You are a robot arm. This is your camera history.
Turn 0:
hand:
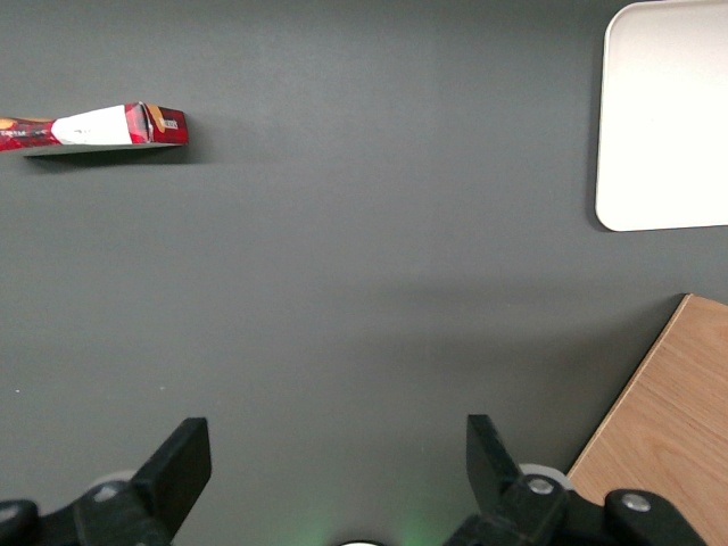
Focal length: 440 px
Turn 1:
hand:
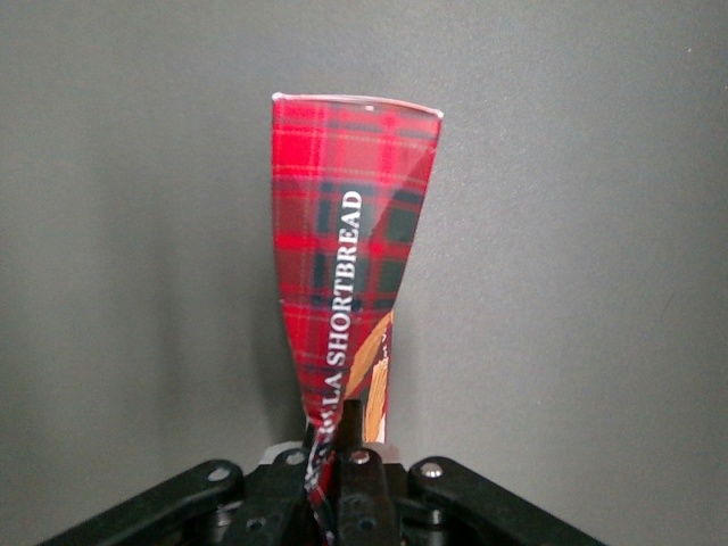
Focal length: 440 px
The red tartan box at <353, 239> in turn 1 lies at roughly 11.2 centimetres from the camera.
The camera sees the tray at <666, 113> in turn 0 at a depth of 53.9 centimetres.
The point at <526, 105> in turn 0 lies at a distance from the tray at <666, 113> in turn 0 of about 17.2 centimetres.
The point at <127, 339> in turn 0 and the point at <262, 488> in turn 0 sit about 30.1 centimetres from each other.
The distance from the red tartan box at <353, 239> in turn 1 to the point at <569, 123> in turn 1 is 16.8 centimetres.
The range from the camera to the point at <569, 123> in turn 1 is 22.3 centimetres.
